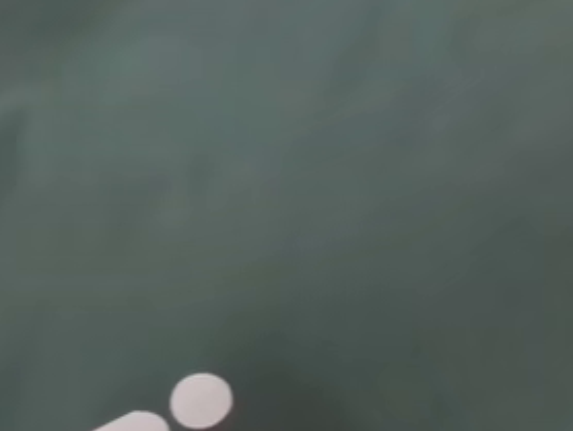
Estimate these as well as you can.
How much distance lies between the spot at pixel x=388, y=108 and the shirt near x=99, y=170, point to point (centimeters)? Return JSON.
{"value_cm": 7.5}
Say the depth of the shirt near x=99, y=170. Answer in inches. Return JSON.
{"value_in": 12.6}
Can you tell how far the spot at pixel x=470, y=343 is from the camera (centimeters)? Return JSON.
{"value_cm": 28.2}
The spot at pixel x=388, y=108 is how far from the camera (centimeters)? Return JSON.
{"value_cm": 32.3}
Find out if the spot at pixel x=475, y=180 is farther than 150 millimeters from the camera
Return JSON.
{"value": true}
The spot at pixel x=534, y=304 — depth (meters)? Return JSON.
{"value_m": 0.287}
